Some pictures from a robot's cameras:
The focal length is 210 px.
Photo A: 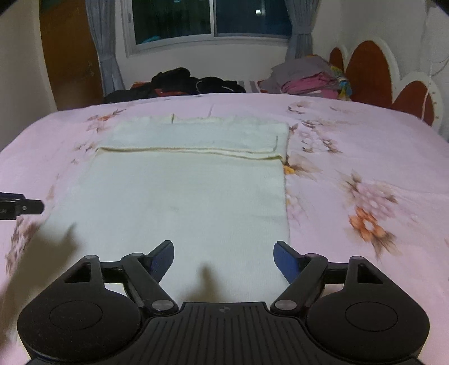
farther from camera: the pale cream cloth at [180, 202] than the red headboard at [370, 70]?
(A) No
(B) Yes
A
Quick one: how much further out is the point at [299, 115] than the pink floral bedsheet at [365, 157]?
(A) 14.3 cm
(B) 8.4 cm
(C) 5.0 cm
A
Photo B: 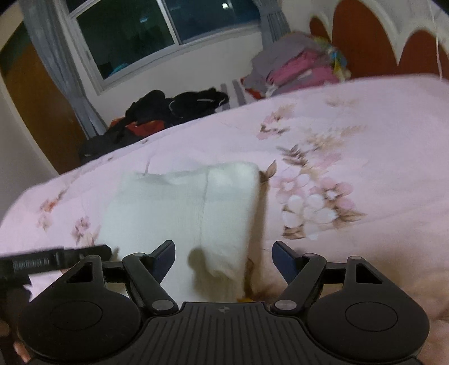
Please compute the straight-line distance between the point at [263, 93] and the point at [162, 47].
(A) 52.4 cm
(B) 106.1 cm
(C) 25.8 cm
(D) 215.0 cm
B
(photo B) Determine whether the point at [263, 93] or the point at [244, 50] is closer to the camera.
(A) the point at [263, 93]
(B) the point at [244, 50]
A
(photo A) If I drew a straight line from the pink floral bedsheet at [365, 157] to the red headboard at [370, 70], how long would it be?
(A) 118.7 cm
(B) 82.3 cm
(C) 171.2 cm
A
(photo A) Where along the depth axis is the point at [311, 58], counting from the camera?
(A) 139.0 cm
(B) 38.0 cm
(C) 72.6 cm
A
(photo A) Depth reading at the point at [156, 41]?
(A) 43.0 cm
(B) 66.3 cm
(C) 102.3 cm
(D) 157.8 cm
D
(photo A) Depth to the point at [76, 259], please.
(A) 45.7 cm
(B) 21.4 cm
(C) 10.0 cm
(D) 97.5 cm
B
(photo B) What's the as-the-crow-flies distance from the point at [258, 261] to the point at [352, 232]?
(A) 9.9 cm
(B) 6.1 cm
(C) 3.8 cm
A
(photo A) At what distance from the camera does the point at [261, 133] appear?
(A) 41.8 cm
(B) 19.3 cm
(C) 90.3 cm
A
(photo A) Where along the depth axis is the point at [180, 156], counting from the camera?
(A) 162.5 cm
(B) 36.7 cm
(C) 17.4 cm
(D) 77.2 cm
B
